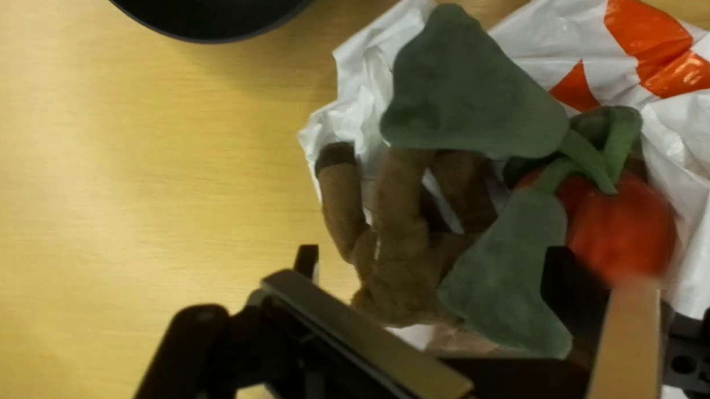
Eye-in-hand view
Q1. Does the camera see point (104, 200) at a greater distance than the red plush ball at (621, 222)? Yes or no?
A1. yes

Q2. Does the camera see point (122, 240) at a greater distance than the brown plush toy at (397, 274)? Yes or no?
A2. yes

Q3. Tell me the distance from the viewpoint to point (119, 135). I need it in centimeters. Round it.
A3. 34 cm

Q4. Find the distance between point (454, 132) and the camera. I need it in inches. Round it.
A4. 7 in

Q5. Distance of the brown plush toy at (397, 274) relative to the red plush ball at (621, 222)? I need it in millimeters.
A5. 105 mm

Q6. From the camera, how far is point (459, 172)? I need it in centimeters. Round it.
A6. 22 cm

